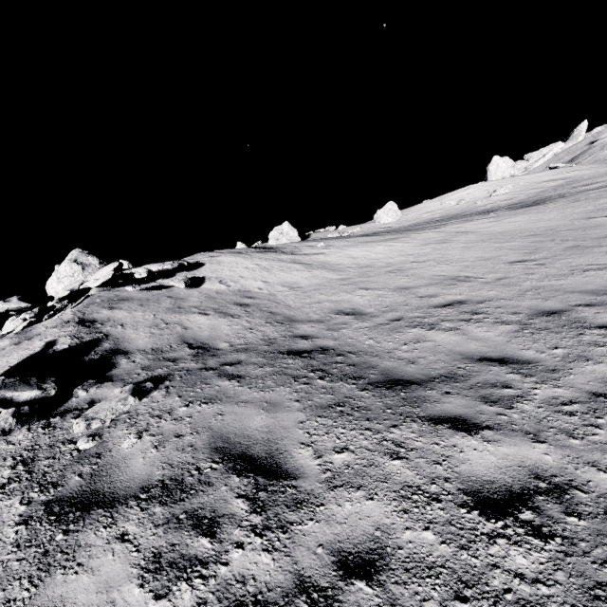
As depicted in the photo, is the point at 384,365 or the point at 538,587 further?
the point at 384,365

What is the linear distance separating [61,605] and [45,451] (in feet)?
7.40

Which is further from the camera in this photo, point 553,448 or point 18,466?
point 18,466

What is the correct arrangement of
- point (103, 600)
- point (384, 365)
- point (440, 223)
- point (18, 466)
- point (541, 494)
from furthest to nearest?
1. point (440, 223)
2. point (384, 365)
3. point (18, 466)
4. point (541, 494)
5. point (103, 600)

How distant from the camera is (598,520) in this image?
2.48m

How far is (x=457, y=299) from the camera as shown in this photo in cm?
827

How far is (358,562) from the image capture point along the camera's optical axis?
2.39 m

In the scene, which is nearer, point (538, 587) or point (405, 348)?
point (538, 587)

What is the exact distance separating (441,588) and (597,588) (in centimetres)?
102

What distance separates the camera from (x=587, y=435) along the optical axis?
3.31 metres

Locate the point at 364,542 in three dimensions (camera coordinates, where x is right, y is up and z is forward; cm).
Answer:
(51, -198, 253)

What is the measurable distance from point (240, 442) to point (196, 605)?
1.58 meters

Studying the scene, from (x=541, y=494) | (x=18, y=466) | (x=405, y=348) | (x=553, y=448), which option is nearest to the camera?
(x=541, y=494)

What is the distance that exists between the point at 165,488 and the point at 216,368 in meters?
2.74

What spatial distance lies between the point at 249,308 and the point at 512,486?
7.84 m

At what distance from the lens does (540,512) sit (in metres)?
2.58

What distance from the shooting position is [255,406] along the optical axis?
4.41m

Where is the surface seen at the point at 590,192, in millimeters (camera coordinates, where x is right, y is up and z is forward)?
(20812, 8084, 22016)

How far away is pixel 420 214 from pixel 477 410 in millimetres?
36199

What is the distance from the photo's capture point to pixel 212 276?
13.9 m

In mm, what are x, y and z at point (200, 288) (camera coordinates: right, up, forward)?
(-4233, 605, 12484)

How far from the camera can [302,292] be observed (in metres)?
11.2

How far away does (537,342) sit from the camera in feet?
17.4
